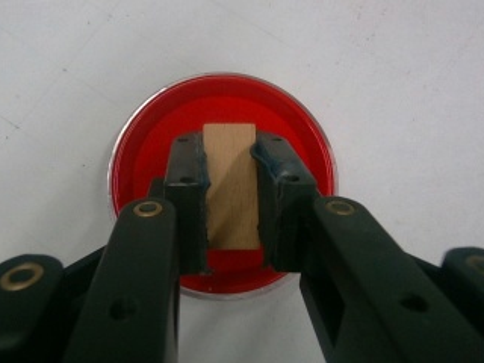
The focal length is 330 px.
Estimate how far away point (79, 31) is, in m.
0.137
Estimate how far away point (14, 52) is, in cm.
13.6
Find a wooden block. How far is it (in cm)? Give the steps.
Position in the image: (229, 138)
Edge pixels: (228, 125), (233, 249)
Size in the image = √((233 − 228)² + (249 − 125)²) = 124 px
True size ≈ 3.7 cm
Distance = focal length × true size ÷ size in the image = 330 × 3.7 ÷ 124 = 9.8 cm
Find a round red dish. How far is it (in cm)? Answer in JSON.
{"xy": [223, 97], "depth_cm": 12.0}
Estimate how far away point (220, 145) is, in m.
0.097
